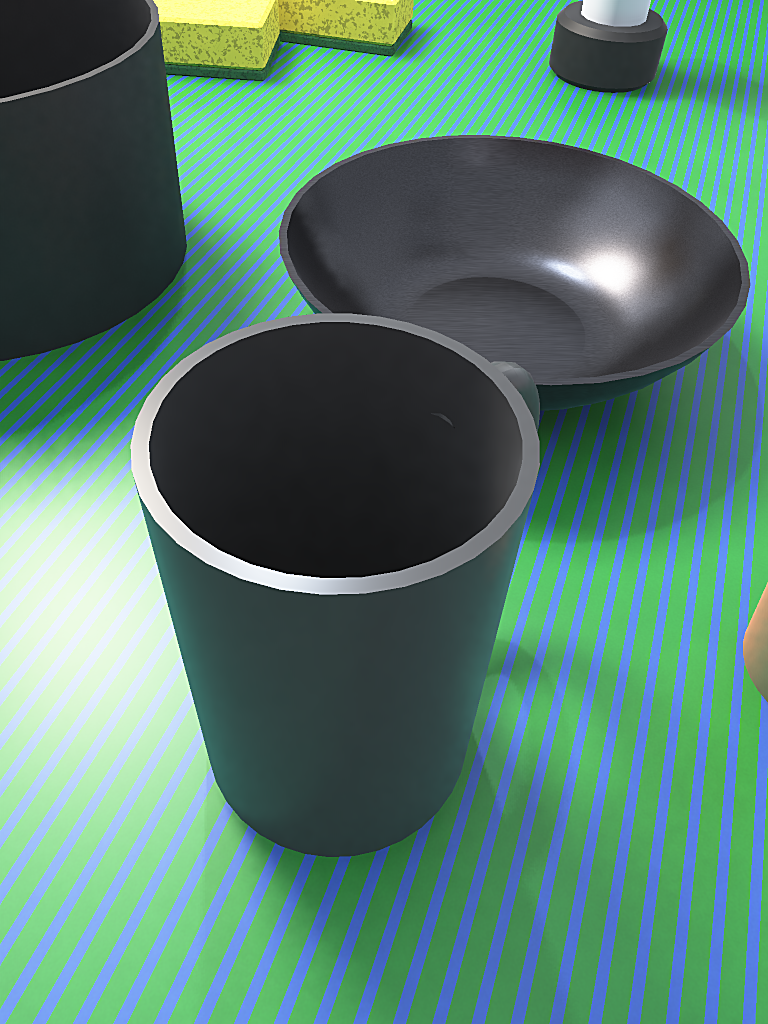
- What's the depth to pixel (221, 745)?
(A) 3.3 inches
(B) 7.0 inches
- (B) 7.0 inches
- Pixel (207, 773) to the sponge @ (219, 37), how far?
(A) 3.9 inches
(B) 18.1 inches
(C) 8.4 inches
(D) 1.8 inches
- (B) 18.1 inches
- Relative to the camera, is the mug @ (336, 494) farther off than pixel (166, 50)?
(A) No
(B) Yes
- (A) No
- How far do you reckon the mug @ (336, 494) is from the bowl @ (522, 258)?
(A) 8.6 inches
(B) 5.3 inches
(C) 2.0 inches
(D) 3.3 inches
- (A) 8.6 inches
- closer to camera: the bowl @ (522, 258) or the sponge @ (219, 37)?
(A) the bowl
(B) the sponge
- (A) the bowl
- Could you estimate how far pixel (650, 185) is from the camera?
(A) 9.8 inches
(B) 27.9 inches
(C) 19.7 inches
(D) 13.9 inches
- (D) 13.9 inches
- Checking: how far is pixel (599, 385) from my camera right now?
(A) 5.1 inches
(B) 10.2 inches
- (B) 10.2 inches
